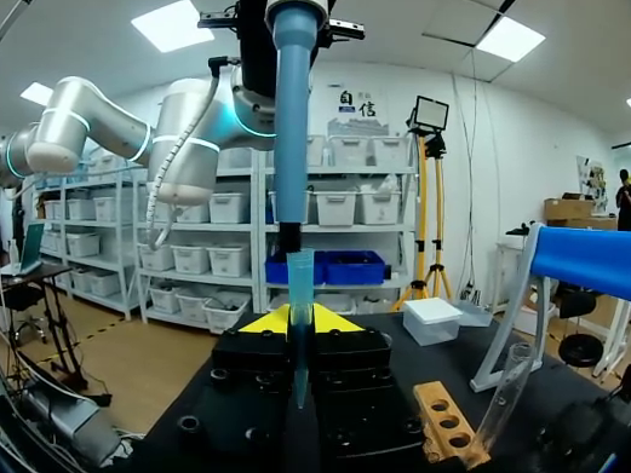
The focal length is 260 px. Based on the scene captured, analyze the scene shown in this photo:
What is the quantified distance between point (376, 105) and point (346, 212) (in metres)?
1.28

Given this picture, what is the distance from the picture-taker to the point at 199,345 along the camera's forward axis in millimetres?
1736

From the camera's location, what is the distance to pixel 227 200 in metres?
1.85

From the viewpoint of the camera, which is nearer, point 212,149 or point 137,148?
point 212,149

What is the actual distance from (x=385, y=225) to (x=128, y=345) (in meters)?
2.21

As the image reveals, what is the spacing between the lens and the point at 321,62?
2.20 meters

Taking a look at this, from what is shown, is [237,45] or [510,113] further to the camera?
[510,113]

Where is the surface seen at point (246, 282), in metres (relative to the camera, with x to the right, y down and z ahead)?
(-0.517, 0.354, 1.867)

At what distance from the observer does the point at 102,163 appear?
1.81m

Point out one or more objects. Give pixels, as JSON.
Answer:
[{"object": "rack", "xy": [443, 420]}, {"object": "clear test tube", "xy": [298, 350]}]

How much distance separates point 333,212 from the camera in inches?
68.01

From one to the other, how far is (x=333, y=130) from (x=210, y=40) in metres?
1.48

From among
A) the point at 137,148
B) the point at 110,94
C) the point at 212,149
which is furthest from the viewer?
the point at 110,94

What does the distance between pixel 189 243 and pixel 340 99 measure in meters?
2.08

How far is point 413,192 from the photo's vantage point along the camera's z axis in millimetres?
2142

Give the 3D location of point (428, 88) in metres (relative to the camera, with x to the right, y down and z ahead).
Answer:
(1.230, -1.537, 2.201)

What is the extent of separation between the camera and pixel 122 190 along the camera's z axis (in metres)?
2.01

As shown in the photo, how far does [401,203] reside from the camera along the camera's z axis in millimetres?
2118
